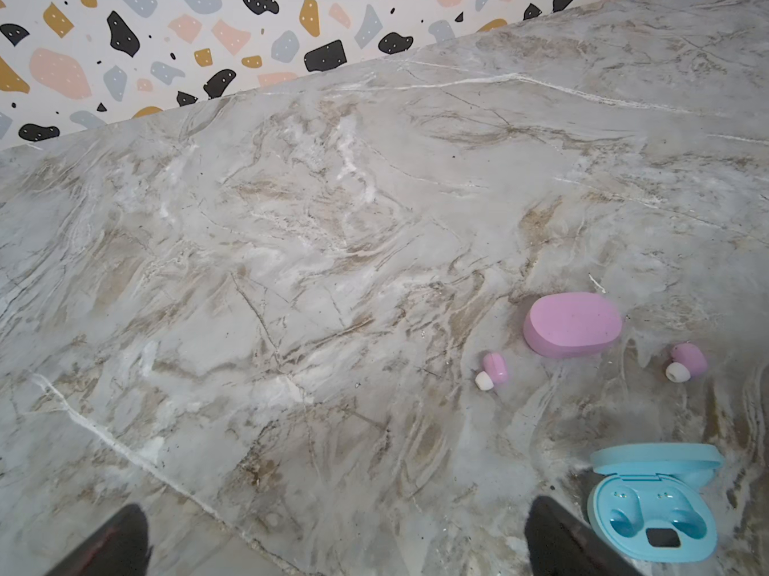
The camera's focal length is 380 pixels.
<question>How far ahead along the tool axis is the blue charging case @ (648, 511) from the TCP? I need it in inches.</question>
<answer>Approx. 3.0 in</answer>
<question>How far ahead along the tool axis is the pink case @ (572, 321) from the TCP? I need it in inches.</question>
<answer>Approx. 6.6 in</answer>
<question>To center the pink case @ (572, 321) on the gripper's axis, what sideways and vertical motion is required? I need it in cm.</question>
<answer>Right by 16.5 cm, down by 3.8 cm</answer>
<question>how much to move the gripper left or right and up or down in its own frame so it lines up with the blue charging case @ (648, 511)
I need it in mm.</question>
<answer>Right by 173 mm, down by 99 mm</answer>
